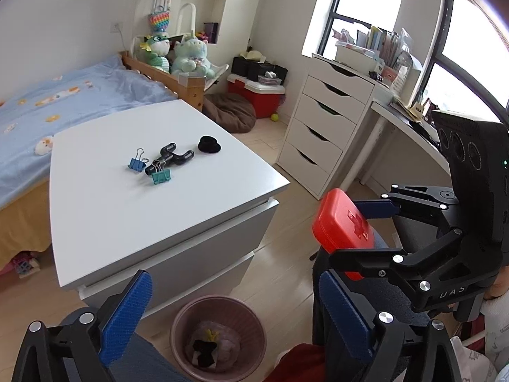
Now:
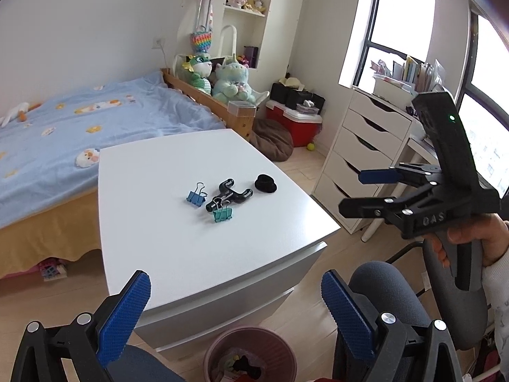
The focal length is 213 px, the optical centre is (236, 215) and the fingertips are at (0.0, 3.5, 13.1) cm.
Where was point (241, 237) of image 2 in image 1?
[180, 197]
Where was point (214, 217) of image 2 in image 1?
[152, 180]
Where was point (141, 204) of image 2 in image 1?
[86, 178]
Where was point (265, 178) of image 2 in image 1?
[207, 139]
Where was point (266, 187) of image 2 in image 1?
[208, 148]
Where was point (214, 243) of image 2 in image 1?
[151, 205]
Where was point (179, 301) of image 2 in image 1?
[122, 263]
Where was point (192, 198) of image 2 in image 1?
[133, 164]
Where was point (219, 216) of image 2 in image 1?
[157, 178]
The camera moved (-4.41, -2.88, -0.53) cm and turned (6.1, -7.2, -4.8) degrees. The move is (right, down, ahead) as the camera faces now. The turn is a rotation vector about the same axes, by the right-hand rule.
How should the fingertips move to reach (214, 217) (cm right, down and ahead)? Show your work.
In image 1: (152, 180)
Lens distortion: too large to triangulate
Estimated depth ≈ 29.8 cm
Right of the camera = (x − centre x) × depth ÷ focal length = (214 − 236) × 29.8 ÷ 213 = -3.1 cm
Down from the camera = (y − centre y) × depth ÷ focal length = (217 − 215) × 29.8 ÷ 213 = 0.3 cm
Offset = (right, down, depth) − fingertips = (-3.1, 0.3, 29.8) − (0.0, 3.5, 13.1) = (-3.1, -3.2, 16.7) cm
Would closing now pinch that exact spot? no
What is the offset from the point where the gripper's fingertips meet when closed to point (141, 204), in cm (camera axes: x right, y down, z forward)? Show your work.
In image 1: (86, 178)
Lens distortion: too large to triangulate
Estimated depth ≈ 29.4 cm
Right of the camera ≈ -14.1 cm
Down from the camera ≈ -1.6 cm
Offset = (right, down, depth) − fingertips = (-14.1, -1.6, 29.4) − (0.0, 3.5, 13.1) = (-14.1, -5.1, 16.3) cm
Would closing now pinch that exact spot? no
